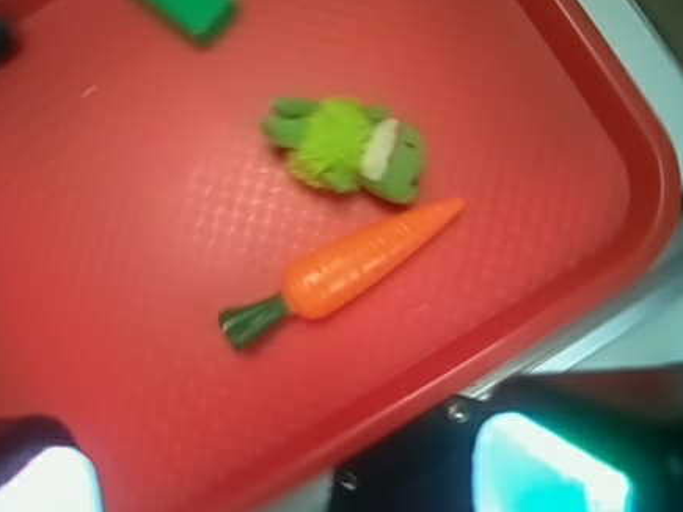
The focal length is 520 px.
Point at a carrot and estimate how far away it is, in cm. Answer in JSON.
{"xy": [365, 263], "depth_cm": 23.2}
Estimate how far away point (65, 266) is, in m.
0.263
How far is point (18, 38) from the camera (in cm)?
27.2
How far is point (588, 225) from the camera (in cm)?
25.1
